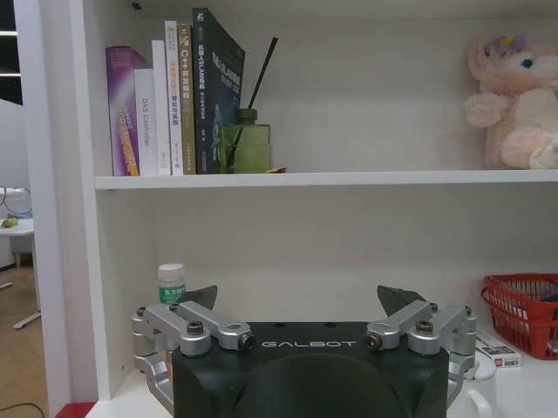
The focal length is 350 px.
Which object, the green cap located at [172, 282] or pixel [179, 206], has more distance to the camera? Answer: Pixel [179, 206] is further away.
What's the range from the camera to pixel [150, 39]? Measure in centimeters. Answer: Somewhere near 68 cm.
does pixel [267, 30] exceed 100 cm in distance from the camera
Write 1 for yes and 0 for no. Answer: 0
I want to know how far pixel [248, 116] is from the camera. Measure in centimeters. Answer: Looks like 59 cm.
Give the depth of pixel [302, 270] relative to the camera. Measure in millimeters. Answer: Roughly 749 mm.
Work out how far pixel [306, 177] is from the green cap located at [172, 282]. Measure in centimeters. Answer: 26 cm or so.
